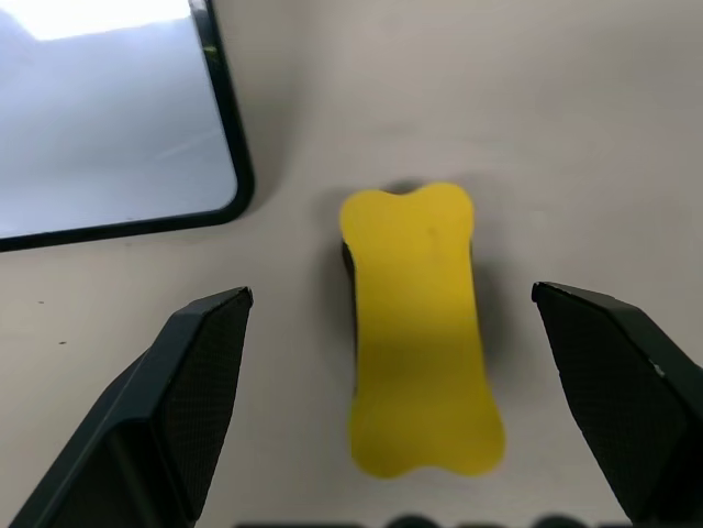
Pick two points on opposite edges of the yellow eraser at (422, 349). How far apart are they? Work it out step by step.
True span ≈ 6.7 cm
Opposite edges: (417, 190), (427, 466)
Span in pixels = √((427 − 417)² + (466 − 190)²) = 276 px
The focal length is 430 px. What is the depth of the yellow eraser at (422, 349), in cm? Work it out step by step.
Distance = focal length × true span ÷ span in pixels = 430 × 6.7 ÷ 276 = 10.4 cm
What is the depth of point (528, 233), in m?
0.125
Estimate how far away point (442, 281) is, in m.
0.108
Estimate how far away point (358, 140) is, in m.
0.129
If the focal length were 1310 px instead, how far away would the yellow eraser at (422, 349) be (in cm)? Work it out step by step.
Distance = focal length × true span ÷ span in pixels = 1310 × 6.7 ÷ 276 = 31.8 cm
